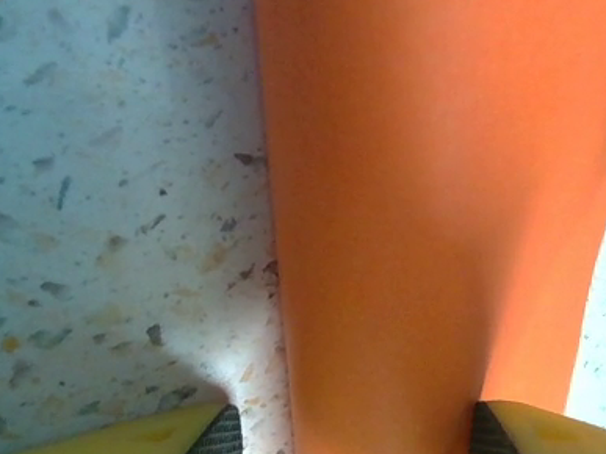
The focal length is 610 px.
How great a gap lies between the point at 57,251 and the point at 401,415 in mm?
55

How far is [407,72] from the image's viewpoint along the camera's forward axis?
6.7 cm

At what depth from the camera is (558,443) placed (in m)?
0.073

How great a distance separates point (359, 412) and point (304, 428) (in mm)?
11

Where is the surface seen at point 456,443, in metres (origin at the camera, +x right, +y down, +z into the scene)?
(0.025, 0.036, 0.100)

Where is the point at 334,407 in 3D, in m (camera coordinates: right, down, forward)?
(0.005, 0.027, 0.093)

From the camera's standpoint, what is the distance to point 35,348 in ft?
0.236

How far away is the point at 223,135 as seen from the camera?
7.3 cm

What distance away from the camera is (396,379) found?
8.9cm

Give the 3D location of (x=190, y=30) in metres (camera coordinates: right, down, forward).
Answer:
(-0.012, -0.021, 0.066)

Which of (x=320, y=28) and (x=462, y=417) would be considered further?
(x=462, y=417)

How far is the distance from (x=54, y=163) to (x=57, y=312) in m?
0.018

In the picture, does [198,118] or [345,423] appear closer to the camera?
[198,118]

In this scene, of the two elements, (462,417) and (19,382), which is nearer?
(19,382)

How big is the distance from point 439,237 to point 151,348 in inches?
1.58

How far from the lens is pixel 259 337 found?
0.091 m

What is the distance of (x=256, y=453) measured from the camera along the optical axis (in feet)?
0.332

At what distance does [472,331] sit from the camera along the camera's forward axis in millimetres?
92

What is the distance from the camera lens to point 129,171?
69 mm

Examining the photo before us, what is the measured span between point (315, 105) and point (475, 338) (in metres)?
0.047

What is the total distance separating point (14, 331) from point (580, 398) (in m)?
0.155
